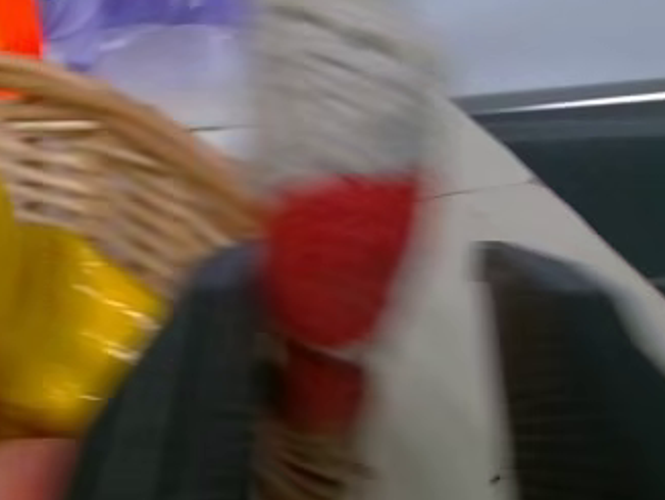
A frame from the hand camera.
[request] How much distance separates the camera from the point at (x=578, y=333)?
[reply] I'd estimate 8 centimetres.
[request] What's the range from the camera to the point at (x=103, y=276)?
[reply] The point at (x=103, y=276) sits about 17 centimetres away.
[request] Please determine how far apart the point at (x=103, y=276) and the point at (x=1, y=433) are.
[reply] Estimated: 4 centimetres.
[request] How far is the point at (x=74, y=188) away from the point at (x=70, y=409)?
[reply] Approximately 6 centimetres.
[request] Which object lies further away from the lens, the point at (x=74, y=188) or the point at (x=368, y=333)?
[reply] My answer is the point at (x=74, y=188).
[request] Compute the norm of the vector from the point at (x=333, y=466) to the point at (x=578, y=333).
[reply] Just about 4 centimetres.
